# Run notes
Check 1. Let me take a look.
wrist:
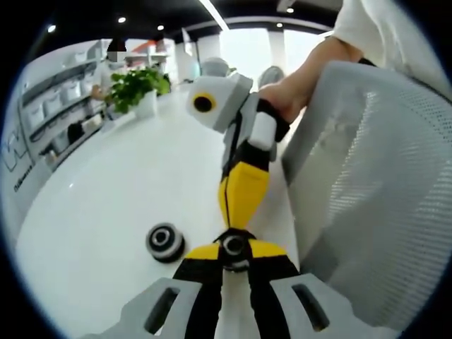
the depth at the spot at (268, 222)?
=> 15.6 cm
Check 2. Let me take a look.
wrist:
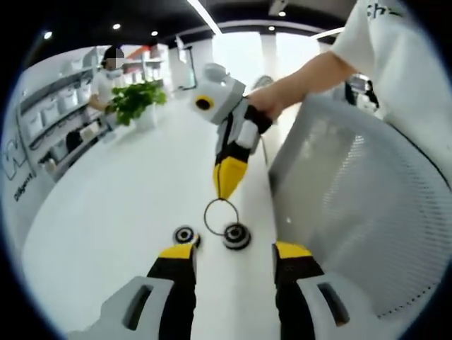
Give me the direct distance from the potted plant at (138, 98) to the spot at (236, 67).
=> 443.4 cm
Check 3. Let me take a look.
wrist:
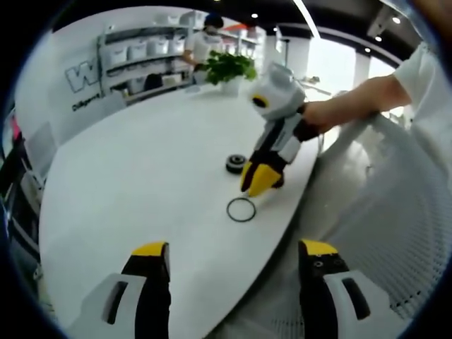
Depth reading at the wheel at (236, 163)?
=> 27.9 cm
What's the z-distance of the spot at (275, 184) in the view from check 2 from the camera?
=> 32.1 cm
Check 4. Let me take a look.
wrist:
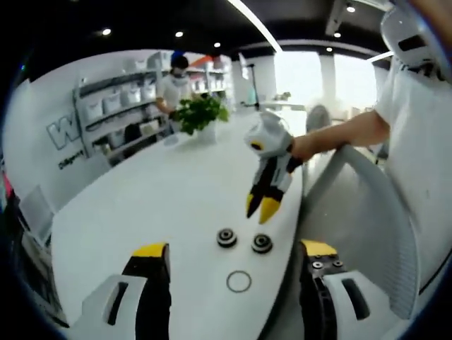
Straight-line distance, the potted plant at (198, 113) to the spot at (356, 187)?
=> 84.2 cm
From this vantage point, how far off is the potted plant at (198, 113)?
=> 82.3 cm
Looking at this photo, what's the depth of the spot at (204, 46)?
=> 316.7 cm
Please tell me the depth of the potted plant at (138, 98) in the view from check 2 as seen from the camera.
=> 58.6 cm
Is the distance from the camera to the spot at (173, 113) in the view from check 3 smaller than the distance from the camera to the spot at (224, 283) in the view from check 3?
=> nope
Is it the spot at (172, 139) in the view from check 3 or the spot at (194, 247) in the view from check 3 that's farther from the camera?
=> the spot at (172, 139) in the view from check 3
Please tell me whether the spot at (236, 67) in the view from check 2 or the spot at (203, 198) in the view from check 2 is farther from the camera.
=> the spot at (236, 67) in the view from check 2
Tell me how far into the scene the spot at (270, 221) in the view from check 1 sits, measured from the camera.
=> 15.7 cm
